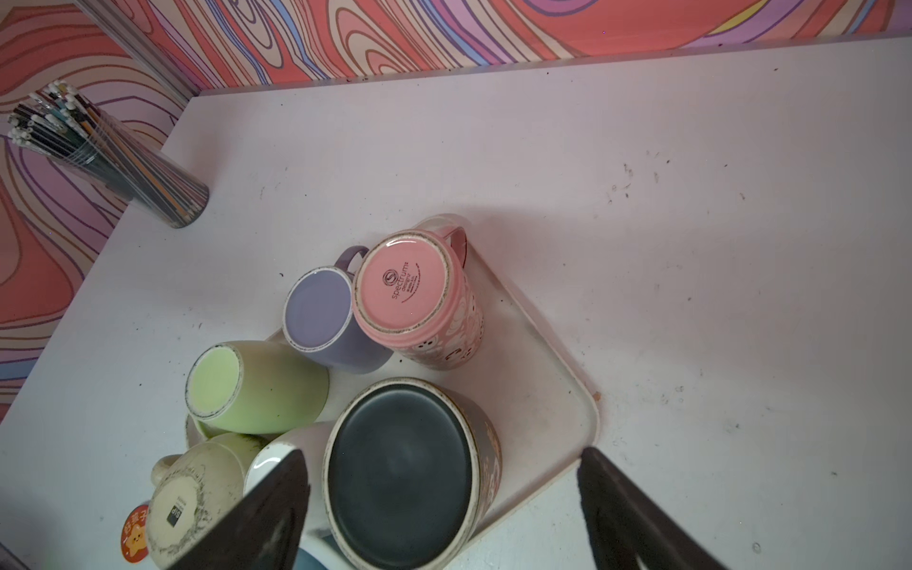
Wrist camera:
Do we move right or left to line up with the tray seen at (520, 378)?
right
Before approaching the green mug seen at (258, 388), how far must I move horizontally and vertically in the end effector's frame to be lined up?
left by 148 mm and down by 107 mm
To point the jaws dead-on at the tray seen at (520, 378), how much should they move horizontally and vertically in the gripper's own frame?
right by 79 mm and down by 118 mm
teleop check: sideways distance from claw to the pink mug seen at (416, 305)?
left by 12 mm
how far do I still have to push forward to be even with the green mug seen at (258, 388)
143 mm
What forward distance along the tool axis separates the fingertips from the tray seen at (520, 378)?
163 mm
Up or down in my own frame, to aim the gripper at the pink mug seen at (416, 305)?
down
